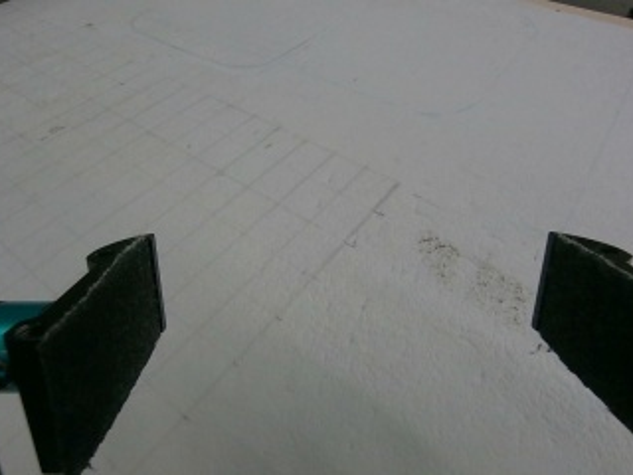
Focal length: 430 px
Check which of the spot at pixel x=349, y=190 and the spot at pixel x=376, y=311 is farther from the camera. spot at pixel x=349, y=190
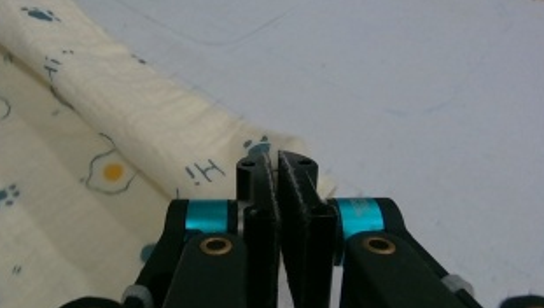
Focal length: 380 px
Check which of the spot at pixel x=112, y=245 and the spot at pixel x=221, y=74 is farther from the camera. spot at pixel x=221, y=74
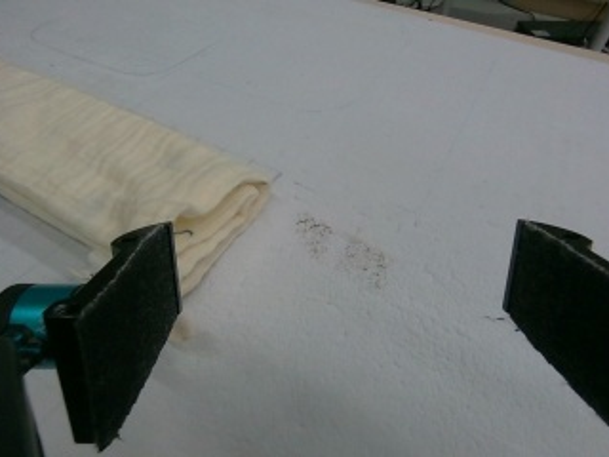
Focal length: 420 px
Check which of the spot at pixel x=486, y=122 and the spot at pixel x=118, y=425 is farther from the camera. spot at pixel x=486, y=122
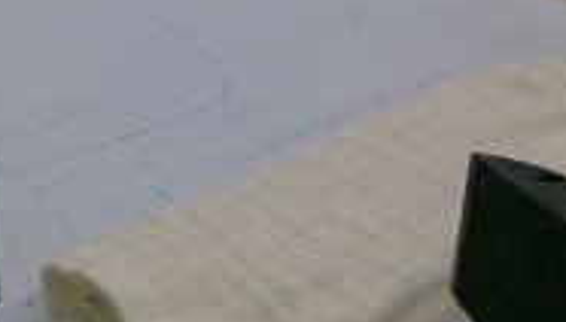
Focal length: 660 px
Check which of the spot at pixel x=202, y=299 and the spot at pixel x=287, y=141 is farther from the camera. spot at pixel x=287, y=141
